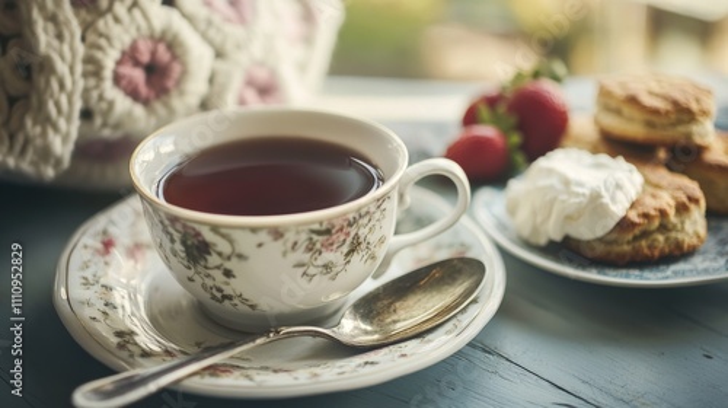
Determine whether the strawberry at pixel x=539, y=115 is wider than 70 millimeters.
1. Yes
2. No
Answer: 2
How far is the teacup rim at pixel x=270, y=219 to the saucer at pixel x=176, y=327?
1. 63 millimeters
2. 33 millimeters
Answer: 1
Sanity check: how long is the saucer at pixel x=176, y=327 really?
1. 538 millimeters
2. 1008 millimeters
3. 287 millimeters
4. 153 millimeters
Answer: 4
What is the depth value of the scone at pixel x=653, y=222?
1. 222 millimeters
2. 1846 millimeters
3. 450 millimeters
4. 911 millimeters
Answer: 3
